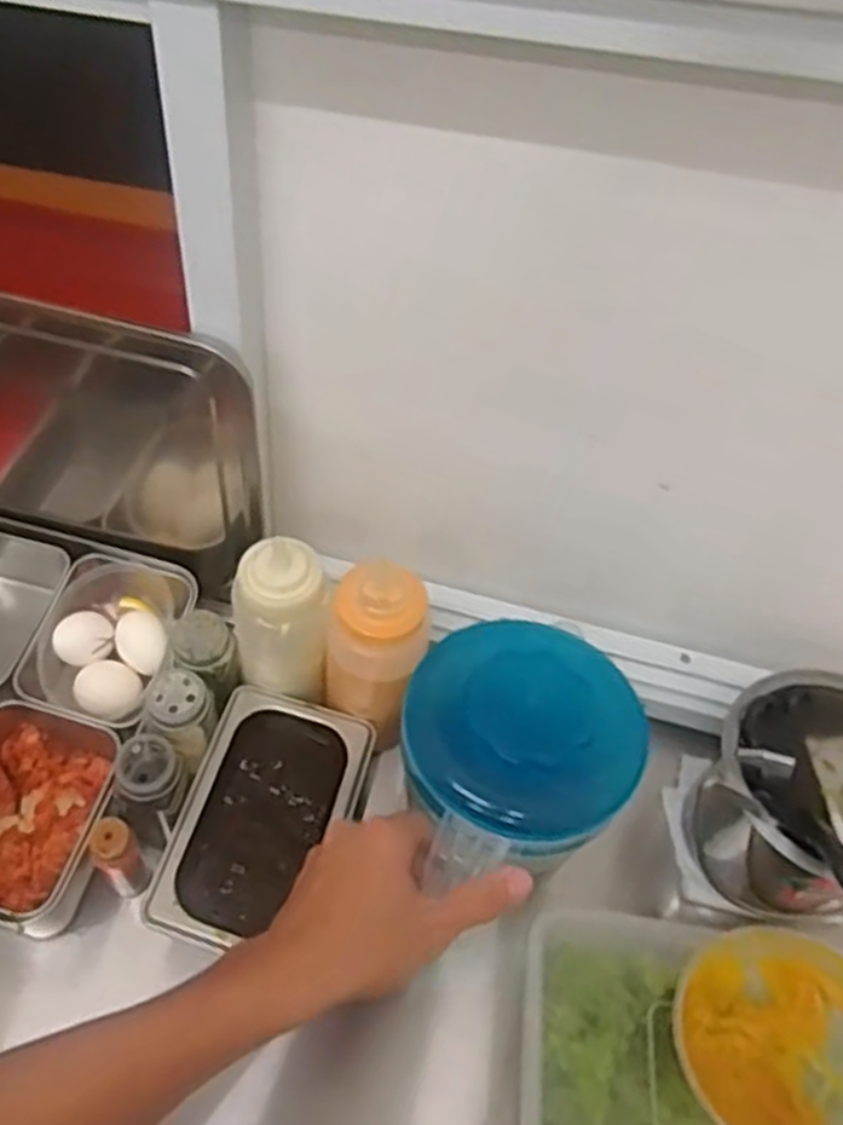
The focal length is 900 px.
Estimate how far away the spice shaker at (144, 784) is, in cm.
59.1
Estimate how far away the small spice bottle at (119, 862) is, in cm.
58.4
